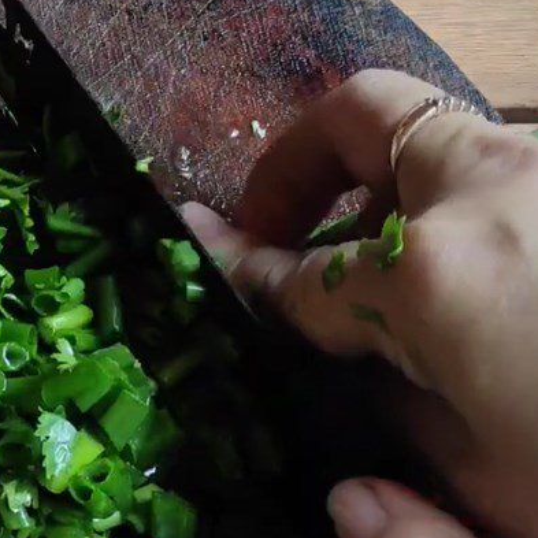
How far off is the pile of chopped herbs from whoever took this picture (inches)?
14.1in
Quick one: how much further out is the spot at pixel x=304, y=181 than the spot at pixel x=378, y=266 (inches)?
2.1in
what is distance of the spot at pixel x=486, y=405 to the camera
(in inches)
12.4in
